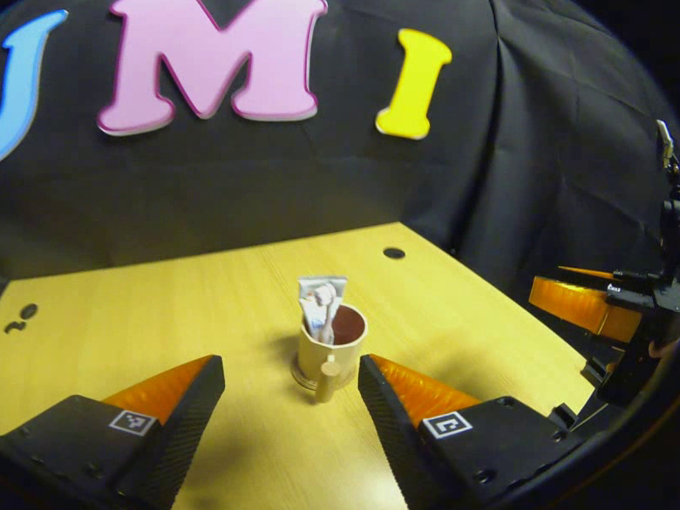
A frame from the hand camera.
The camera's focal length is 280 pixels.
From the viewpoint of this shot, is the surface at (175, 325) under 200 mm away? no
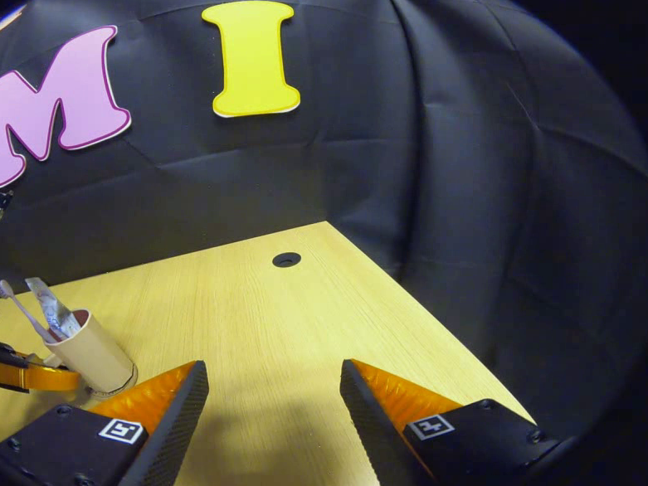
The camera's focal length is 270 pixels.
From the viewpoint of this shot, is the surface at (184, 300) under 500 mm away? yes
